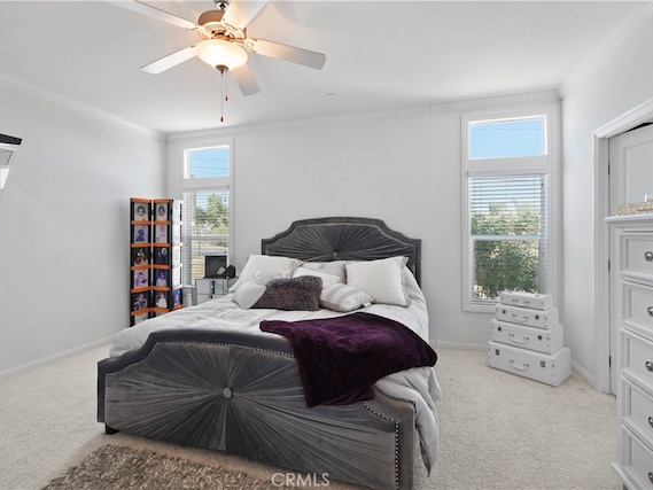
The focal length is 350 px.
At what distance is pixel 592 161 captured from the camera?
2967 mm

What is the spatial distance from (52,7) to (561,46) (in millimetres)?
3520

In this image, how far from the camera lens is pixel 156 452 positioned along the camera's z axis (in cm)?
198

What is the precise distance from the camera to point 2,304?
2.97 m

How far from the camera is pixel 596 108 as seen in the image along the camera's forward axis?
2.93 metres

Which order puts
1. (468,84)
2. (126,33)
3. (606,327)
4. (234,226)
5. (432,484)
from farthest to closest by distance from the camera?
(234,226) > (468,84) > (606,327) > (126,33) > (432,484)

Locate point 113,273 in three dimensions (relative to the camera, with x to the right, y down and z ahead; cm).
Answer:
(-257, 35, 411)

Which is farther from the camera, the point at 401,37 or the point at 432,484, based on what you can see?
the point at 401,37

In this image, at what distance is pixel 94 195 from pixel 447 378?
411 cm

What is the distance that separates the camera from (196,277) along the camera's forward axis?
15.9ft

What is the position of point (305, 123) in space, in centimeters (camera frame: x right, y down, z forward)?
(-26, -150, 433)

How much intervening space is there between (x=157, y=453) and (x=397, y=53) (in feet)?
10.4

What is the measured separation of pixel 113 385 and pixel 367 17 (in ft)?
9.22

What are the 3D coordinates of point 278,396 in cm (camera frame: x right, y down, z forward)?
(-25, 79, 181)

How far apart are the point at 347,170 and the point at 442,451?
303 centimetres

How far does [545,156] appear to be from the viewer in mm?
3661

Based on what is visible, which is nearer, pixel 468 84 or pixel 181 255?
pixel 468 84

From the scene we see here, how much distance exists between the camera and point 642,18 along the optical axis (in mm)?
2335

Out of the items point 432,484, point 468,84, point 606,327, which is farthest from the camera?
point 468,84

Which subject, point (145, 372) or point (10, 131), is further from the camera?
point (10, 131)

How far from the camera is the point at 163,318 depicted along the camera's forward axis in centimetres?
241

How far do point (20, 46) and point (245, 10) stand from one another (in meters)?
1.98

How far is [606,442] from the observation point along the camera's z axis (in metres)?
2.17
